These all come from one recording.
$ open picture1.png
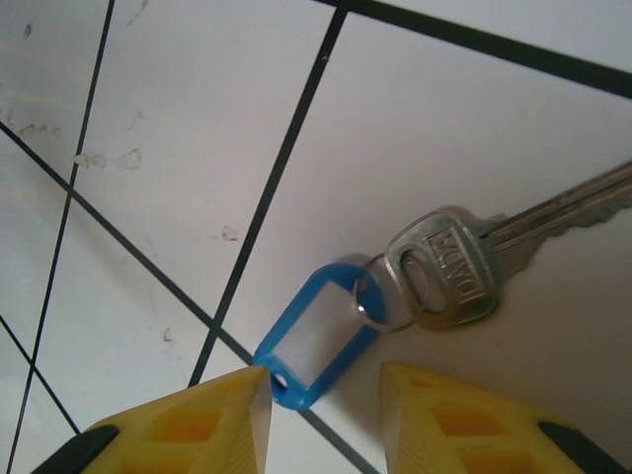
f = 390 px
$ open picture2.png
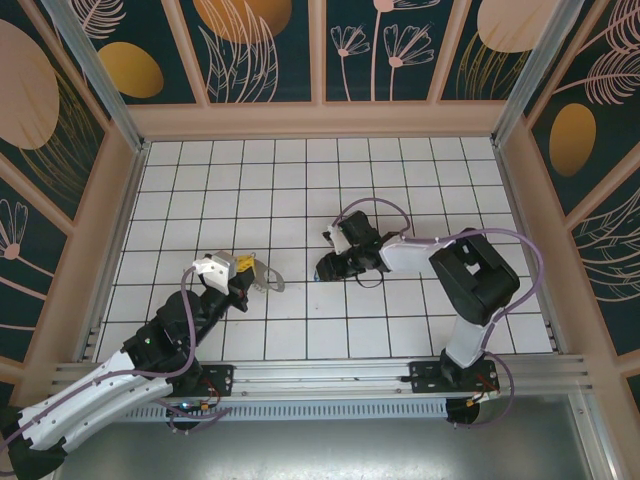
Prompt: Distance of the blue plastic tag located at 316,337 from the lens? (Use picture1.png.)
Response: 10.4cm

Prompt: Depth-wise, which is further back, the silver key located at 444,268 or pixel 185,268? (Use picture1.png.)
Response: Pixel 185,268

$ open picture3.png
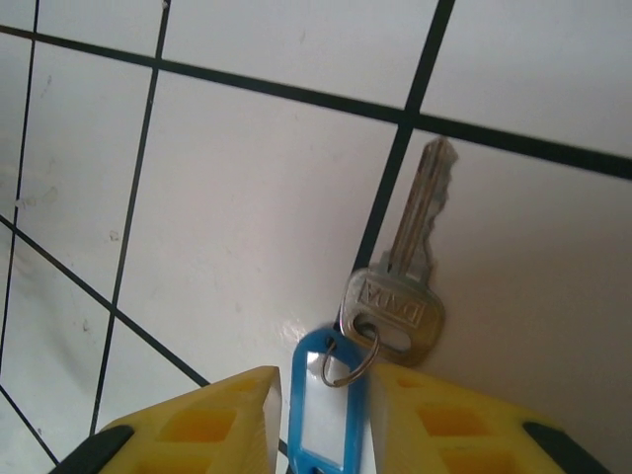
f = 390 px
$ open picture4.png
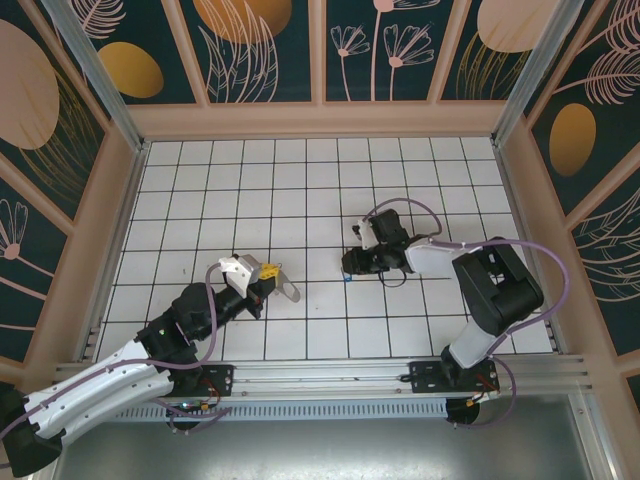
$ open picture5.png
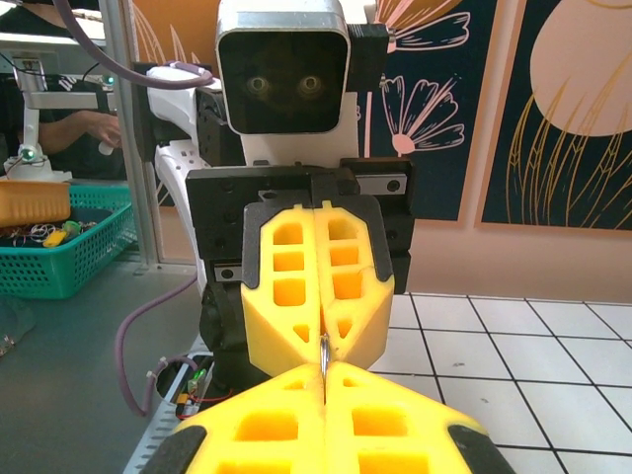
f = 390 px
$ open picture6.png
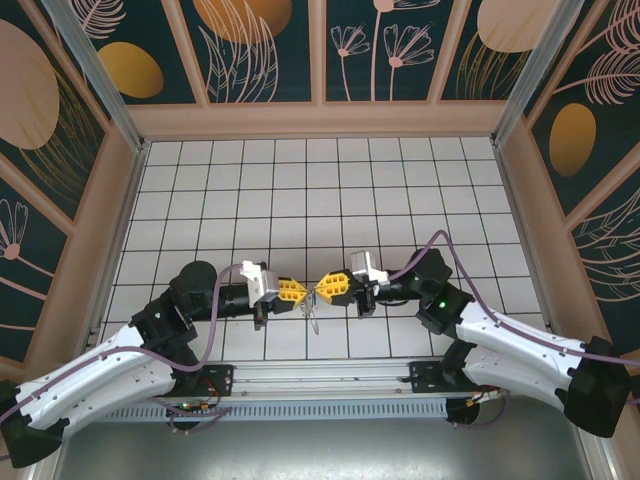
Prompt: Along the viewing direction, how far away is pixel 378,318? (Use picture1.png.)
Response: 9.3cm

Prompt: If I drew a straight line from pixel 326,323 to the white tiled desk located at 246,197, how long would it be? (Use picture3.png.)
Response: 4.6cm

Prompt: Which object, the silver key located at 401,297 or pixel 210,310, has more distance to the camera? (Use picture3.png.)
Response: Pixel 210,310

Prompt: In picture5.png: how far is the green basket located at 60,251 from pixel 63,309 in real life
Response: 9.6cm

